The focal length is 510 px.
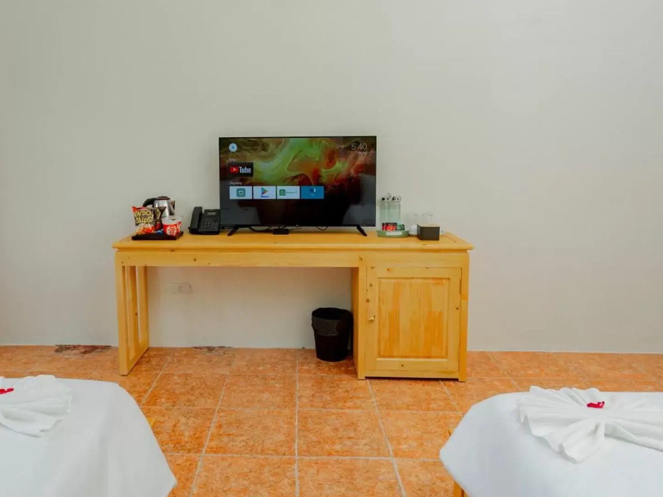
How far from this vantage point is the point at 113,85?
322cm

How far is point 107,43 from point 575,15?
295 cm

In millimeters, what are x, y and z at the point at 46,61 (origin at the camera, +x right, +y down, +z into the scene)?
(-1863, -1220, 3171)

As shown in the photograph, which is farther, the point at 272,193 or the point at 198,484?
the point at 272,193

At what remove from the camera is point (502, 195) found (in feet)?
11.2

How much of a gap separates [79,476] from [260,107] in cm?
259

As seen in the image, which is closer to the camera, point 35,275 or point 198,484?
point 198,484

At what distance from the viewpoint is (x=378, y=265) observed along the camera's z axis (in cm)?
296

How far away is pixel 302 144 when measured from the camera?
10.4 feet

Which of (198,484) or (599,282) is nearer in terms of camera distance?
(198,484)

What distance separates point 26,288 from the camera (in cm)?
336

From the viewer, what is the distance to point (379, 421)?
254 cm

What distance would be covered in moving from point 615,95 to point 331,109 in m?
1.77

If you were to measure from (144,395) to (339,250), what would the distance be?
4.39 ft

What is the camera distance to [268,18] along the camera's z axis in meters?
3.21

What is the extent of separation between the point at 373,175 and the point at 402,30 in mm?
944

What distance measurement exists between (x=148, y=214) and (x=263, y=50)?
1278 millimetres

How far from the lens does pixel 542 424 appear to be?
4.34ft

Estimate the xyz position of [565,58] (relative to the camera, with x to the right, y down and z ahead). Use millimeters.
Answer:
(1448, -1185, 3322)

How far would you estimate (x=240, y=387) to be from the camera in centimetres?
287

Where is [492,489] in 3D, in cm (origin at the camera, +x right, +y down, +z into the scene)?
(40, 61, 135)
